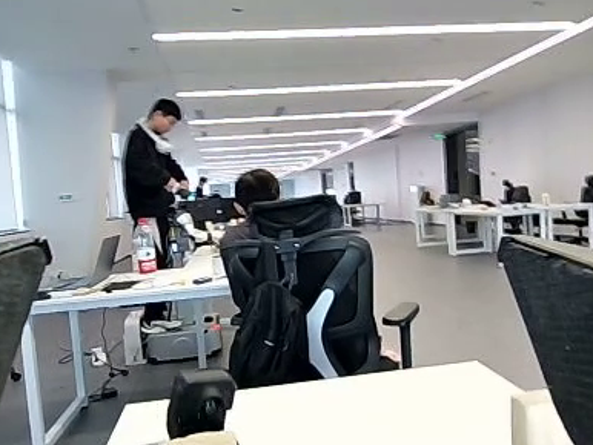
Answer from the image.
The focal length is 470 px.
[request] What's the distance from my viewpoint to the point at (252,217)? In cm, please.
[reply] roughly 145.2 cm
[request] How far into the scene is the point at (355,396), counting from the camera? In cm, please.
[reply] roughly 85.7 cm
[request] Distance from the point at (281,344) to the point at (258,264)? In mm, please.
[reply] roughly 241 mm
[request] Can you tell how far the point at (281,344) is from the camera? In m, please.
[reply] roughly 1.305 m
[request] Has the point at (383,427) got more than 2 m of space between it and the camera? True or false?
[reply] false
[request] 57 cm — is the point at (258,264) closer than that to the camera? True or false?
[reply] false
